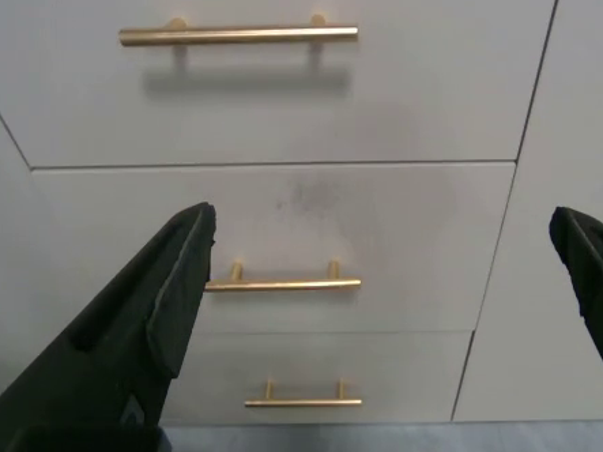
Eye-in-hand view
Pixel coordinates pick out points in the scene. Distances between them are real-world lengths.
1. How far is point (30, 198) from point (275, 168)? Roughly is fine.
21 cm
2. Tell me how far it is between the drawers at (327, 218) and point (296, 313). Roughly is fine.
14 cm
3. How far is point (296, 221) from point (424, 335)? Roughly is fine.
23 cm
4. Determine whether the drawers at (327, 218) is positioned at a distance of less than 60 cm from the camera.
Yes
